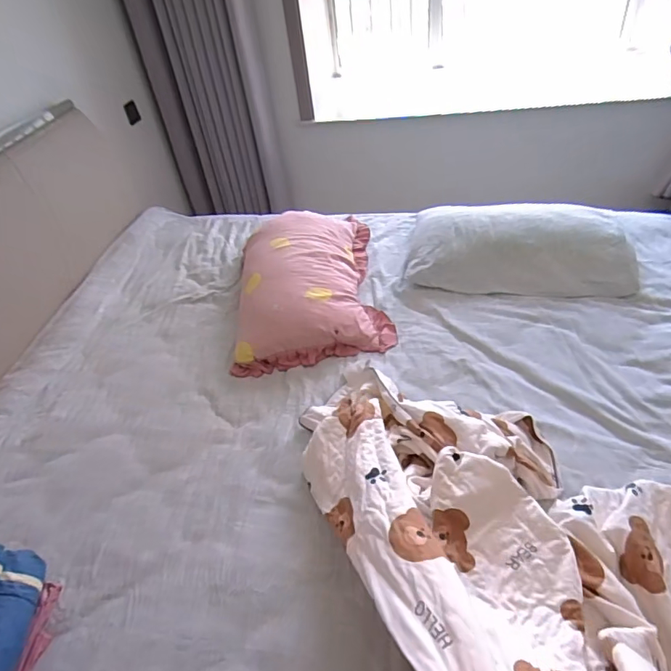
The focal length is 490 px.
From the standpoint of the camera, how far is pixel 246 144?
2.56 meters

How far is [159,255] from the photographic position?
1875 mm

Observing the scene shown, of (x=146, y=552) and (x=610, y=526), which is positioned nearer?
(x=610, y=526)

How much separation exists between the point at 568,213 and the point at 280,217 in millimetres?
955

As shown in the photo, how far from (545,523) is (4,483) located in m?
1.17

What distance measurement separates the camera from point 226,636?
0.85 metres

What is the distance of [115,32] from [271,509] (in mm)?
2242

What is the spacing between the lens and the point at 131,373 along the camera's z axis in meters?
1.40

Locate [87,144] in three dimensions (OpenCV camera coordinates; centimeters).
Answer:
(-99.5, -76.8, 198.0)

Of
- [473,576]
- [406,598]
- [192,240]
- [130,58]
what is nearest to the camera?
[406,598]

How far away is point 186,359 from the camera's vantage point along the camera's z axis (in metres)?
1.43

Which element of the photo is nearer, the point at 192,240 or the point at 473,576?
the point at 473,576

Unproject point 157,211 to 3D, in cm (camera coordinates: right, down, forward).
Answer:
(-76.0, -53.0, 211.2)

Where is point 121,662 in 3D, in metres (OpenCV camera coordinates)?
(-0.363, 0.555, 0.837)

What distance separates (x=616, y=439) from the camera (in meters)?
1.07

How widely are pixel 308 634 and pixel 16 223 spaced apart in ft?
4.89

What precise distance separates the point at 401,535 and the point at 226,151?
2347 mm

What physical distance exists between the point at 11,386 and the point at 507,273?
1.46m

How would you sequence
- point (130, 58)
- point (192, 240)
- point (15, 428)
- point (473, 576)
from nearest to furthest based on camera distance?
point (473, 576), point (15, 428), point (192, 240), point (130, 58)

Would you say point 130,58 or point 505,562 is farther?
point 130,58

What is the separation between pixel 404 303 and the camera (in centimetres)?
151.5

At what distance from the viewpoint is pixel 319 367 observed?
1337mm

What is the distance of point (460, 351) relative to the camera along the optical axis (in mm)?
1324
